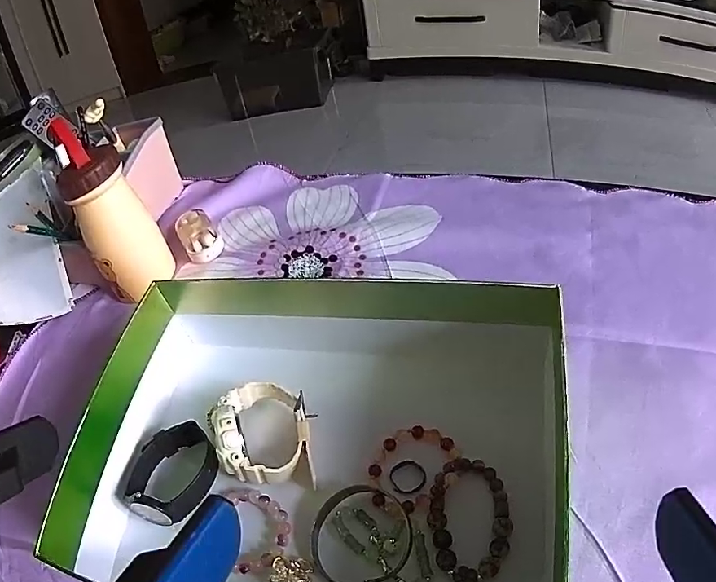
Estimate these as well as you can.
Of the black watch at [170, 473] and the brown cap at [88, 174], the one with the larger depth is the brown cap.
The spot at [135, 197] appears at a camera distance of 414 millimetres.
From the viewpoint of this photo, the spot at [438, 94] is 1634 millimetres away.
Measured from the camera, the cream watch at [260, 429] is 322 millimetres away.
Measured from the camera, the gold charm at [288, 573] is 248 millimetres away.
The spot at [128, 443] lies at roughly 307 millimetres from the camera.
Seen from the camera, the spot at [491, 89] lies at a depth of 1614 millimetres.
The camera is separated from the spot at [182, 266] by 472 millimetres.
